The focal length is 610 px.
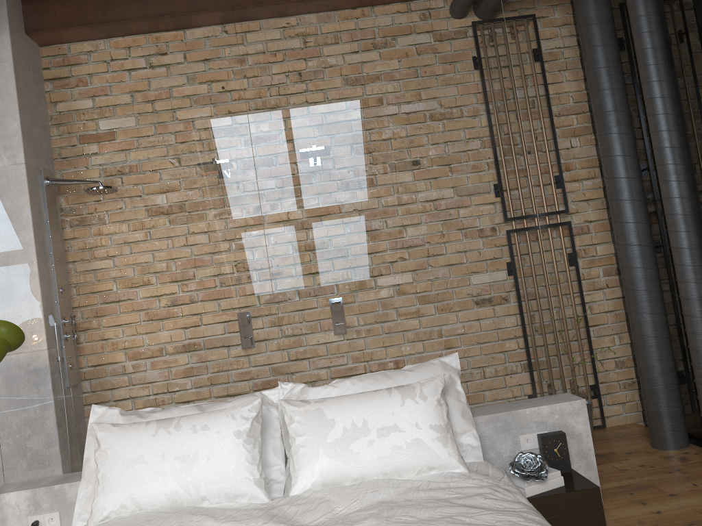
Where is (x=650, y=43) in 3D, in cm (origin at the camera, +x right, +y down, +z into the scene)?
(154, -113, 312)

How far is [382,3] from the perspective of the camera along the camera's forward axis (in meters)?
3.19

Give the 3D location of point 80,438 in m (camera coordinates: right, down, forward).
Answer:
(-1.32, 0.86, 2.97)

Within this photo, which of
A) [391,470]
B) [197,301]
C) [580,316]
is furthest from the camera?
[580,316]

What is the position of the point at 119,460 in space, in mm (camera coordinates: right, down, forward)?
(-918, 785, 2412)

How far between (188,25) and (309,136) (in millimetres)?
849

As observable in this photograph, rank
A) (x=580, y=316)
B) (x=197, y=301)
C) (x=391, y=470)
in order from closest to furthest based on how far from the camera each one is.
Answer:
(x=391, y=470) < (x=197, y=301) < (x=580, y=316)

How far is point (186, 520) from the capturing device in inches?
85.8

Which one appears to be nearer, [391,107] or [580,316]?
[391,107]

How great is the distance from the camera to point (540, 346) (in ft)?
10.2

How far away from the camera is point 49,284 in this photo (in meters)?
3.01

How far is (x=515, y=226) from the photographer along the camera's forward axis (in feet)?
10.3

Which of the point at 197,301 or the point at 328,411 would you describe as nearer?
the point at 328,411

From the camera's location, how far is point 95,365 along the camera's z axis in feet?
9.84

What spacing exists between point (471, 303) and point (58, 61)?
2437 millimetres

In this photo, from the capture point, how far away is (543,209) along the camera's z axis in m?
4.15

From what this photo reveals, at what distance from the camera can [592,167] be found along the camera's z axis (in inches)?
169

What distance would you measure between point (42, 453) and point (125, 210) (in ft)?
4.11

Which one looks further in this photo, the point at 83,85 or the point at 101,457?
the point at 83,85

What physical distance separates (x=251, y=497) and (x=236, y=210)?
1.39 meters

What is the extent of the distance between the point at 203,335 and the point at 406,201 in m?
1.23

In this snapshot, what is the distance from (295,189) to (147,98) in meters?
0.88

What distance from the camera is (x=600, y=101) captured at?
143 inches
